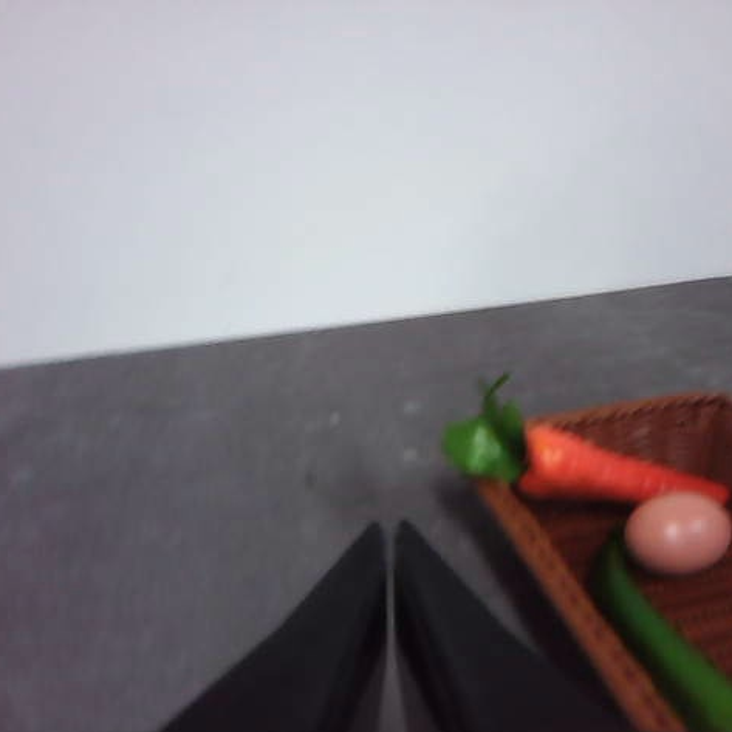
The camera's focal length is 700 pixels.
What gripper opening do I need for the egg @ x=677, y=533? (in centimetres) Just about 5.5 centimetres.
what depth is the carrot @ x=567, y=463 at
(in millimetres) Approximately 410 millimetres.
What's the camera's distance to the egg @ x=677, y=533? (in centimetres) The egg @ x=677, y=533 sits about 37.5 centimetres away.
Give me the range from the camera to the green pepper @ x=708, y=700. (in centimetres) About 28.0 centimetres.
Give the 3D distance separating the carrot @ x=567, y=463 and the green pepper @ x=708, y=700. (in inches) Estimated: 6.0 inches.
